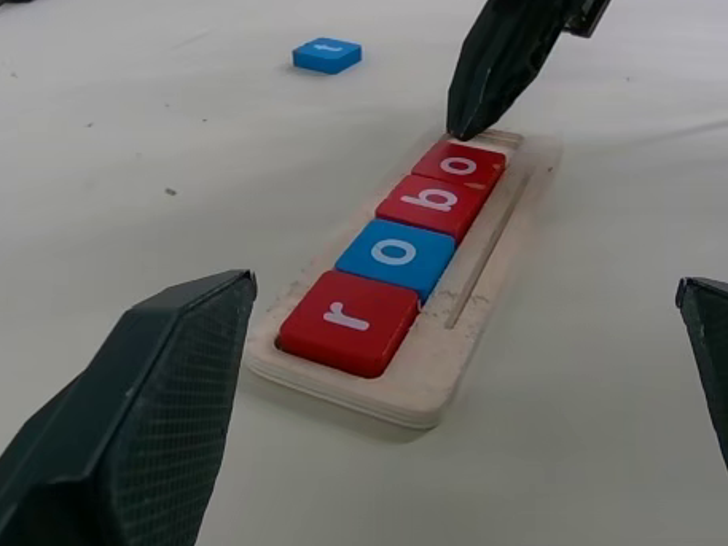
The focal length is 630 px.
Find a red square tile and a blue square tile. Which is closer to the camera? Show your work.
Red square tile: at (349, 325), depth ≈ 17.9 cm
Blue square tile: at (405, 255), depth ≈ 20.6 cm
Depths: 17.9 < 20.6
Answer: red square tile
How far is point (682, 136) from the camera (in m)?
0.320
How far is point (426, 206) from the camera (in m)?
0.231
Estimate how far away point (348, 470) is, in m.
0.161
